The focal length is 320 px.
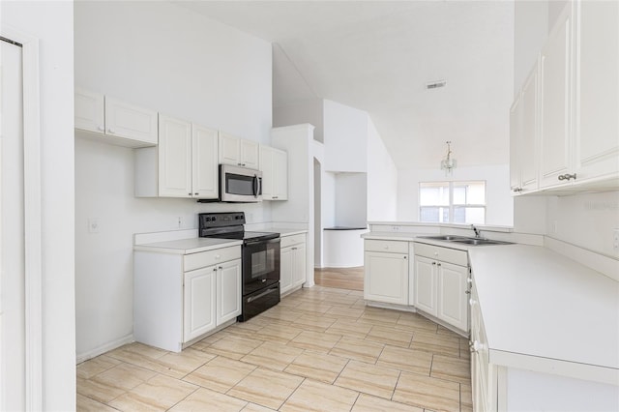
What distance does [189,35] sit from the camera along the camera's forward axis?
3625 mm

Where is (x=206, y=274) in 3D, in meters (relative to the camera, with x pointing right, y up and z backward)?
(-0.96, -0.64, -2.99)

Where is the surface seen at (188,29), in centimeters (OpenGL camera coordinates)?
(-136, 198, -361)

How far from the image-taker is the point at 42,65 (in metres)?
1.60

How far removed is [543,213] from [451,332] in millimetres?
1398

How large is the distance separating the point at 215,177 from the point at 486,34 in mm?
4132

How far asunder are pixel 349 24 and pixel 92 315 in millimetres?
4473

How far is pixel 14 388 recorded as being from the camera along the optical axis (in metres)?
1.51

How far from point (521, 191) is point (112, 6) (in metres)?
3.64

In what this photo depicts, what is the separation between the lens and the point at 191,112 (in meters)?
3.67

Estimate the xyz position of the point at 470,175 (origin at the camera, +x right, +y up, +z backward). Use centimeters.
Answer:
(441, 83, -878)

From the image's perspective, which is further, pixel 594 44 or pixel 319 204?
pixel 319 204

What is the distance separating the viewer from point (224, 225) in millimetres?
4020

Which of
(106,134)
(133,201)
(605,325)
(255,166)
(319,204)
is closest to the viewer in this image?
(605,325)

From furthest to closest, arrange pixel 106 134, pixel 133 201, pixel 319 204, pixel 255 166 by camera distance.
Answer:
1. pixel 319 204
2. pixel 255 166
3. pixel 133 201
4. pixel 106 134

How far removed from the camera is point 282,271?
4.34 metres

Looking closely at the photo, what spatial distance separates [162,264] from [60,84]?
1653 millimetres

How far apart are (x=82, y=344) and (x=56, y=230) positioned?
148 centimetres

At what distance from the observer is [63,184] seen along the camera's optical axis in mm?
1682

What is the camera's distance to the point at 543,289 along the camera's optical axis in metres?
1.36

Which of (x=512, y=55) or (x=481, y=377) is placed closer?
(x=481, y=377)

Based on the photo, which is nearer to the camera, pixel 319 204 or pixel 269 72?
pixel 269 72

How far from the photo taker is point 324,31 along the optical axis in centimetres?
459
